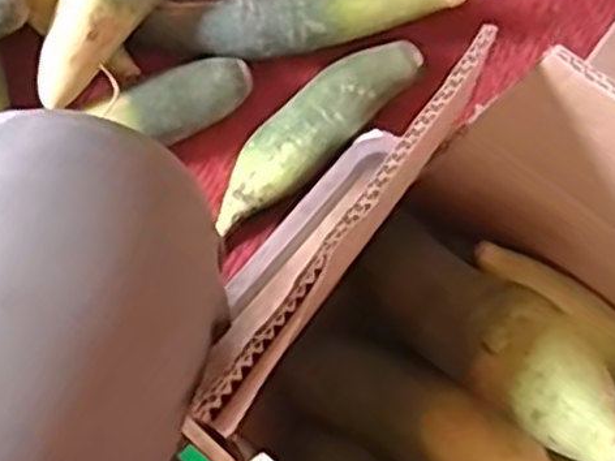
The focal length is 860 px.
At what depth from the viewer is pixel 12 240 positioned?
0.261m

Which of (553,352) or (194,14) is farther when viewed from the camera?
(194,14)

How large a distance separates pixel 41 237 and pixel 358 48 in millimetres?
491

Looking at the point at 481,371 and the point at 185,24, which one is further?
the point at 185,24

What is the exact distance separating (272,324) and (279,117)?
0.398m

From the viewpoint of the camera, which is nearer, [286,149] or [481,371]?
[481,371]

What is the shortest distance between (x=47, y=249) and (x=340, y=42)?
1.591 feet

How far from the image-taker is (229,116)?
2.341 ft

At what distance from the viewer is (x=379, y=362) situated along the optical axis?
511mm

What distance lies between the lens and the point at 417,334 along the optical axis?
486 millimetres

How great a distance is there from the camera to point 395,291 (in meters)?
0.512

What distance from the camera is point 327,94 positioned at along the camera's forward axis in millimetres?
693

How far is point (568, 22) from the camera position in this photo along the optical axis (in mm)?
789

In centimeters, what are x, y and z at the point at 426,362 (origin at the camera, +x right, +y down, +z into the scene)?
(6.0, 6.9, 49.1)

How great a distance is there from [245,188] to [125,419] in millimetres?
407

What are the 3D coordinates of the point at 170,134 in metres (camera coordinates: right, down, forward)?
(-0.110, -0.076, 0.681)

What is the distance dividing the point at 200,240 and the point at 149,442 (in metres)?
0.076

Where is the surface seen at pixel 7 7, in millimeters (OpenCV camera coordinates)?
(-220, -164, 594)

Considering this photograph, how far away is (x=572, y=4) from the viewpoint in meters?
0.797

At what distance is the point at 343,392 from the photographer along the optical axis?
52.2 centimetres
